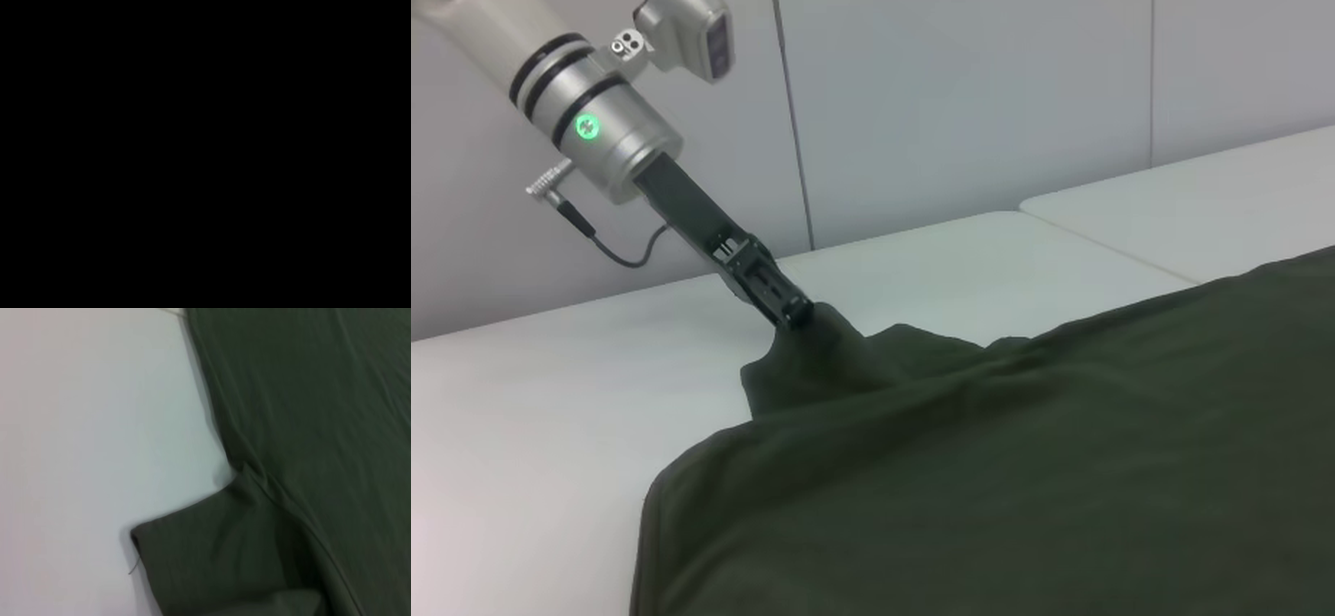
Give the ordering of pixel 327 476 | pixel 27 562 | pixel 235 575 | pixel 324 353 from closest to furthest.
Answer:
pixel 27 562
pixel 235 575
pixel 327 476
pixel 324 353

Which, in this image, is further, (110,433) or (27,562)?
(110,433)

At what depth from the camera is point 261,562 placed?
23.5cm

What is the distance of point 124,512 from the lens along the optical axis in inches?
8.38

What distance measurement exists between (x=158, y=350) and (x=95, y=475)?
0.127m

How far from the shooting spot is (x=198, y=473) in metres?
0.252

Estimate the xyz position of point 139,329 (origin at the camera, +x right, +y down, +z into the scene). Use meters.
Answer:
(-0.047, -0.103, 0.301)

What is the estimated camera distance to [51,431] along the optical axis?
8.57 inches

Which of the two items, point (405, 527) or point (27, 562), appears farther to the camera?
point (405, 527)

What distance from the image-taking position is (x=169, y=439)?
256 millimetres

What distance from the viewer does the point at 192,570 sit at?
0.701 feet

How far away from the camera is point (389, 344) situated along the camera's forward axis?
514mm

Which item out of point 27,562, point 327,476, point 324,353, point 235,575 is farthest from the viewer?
point 324,353

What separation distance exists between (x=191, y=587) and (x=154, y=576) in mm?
22

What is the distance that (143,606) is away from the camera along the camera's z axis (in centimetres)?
19.1

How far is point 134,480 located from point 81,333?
4.54 inches

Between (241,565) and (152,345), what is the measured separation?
17.6 centimetres

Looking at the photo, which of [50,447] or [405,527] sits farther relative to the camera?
[405,527]

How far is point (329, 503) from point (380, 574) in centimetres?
5.7

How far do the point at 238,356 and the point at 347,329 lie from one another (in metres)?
0.211

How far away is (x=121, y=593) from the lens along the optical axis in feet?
0.621

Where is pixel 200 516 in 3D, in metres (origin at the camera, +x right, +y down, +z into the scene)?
(-0.001, 0.031, 0.235)

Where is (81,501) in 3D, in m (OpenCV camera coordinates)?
(-0.062, 0.019, 0.205)
